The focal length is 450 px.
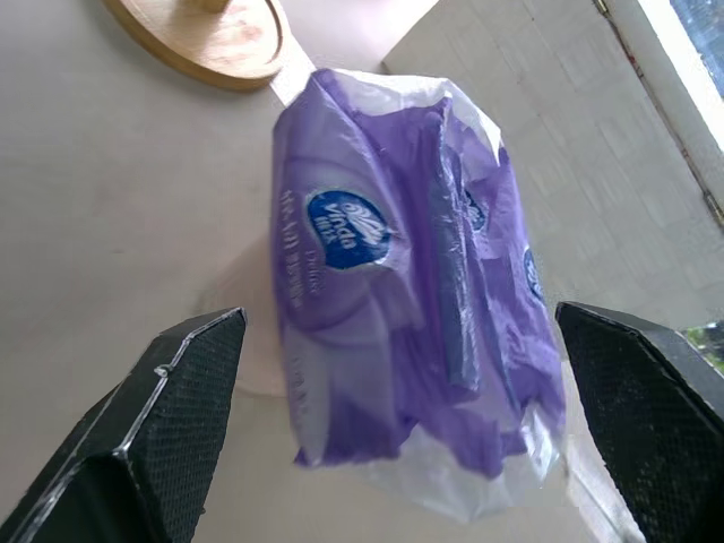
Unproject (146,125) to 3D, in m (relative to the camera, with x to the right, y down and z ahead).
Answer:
(-0.115, -0.080, 0.244)

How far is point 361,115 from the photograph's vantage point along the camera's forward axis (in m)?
0.143

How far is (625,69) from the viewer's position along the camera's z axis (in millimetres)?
341

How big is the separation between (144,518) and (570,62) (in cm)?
41.7

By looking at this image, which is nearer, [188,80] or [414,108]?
[414,108]

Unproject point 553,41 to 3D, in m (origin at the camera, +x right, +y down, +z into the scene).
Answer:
(0.162, -0.188, 0.361)

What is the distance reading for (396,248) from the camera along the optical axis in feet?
0.420

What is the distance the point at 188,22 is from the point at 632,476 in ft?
1.044

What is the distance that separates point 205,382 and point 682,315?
446 mm

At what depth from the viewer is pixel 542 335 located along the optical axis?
0.151 metres

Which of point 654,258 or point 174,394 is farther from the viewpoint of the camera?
point 654,258

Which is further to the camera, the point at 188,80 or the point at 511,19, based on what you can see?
the point at 511,19

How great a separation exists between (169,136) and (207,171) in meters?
0.028

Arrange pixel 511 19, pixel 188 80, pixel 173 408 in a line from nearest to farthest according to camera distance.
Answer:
pixel 173 408 < pixel 188 80 < pixel 511 19

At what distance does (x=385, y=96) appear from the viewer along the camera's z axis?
149 millimetres

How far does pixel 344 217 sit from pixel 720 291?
1.281ft

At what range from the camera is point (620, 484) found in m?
0.080

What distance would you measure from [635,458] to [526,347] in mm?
69

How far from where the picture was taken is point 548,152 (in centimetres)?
40.2

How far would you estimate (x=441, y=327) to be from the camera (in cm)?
12.4

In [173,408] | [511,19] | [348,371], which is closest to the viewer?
[173,408]

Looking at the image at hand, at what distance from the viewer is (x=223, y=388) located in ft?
0.300

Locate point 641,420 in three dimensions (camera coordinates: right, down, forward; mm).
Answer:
(47, 24, 72)
